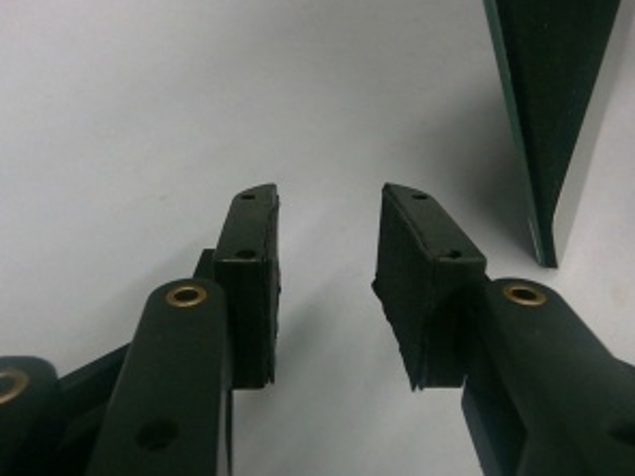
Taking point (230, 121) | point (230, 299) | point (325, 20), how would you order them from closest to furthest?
point (230, 299) → point (230, 121) → point (325, 20)

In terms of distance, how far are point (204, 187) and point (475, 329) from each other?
100 millimetres

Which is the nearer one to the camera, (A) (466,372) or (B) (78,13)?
(A) (466,372)

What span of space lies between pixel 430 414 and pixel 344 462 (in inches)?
1.07

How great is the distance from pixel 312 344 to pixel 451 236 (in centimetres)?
5.7

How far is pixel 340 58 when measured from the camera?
7.74 inches

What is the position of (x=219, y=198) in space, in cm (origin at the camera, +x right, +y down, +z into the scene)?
(-3.1, -1.3, 14.8)

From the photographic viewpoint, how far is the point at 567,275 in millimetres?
162

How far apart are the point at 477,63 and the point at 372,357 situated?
0.15 m

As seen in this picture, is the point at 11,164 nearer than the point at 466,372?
No

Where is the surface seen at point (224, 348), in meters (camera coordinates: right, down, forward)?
(-0.014, 0.016, 0.067)

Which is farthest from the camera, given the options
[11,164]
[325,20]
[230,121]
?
[325,20]

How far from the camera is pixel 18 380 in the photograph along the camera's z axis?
0.06 m

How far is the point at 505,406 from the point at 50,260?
117mm

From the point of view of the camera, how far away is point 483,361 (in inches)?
2.90

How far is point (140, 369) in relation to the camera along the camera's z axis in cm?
6.0

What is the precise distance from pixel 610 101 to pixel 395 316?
0.19 metres

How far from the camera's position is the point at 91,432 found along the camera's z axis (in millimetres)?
62

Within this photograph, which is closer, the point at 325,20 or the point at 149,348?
the point at 149,348

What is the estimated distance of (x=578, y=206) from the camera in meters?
0.18

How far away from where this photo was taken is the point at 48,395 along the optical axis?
0.186 ft

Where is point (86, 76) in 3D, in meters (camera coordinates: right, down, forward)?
(-0.082, -0.058, 0.163)

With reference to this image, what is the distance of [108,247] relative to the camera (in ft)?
0.43
